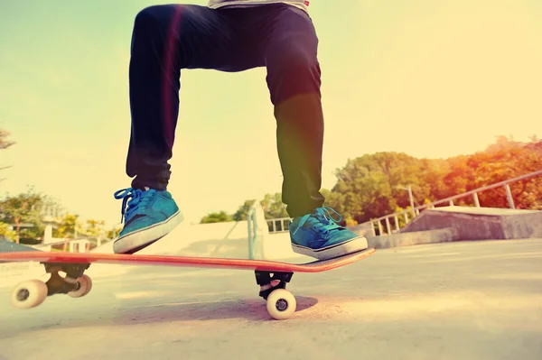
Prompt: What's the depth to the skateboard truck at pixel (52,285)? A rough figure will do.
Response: The skateboard truck at pixel (52,285) sits about 71 centimetres away.

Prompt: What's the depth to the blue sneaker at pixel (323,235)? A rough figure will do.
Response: The blue sneaker at pixel (323,235) sits about 73 centimetres away.

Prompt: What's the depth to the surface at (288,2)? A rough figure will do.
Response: The surface at (288,2) sits about 83 centimetres away.

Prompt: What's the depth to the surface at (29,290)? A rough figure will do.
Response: The surface at (29,290) sits about 67 centimetres away.

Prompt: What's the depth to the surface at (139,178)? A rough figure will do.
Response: The surface at (139,178) sits about 75 centimetres away.

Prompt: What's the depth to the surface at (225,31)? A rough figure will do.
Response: The surface at (225,31) sits about 82 centimetres away.

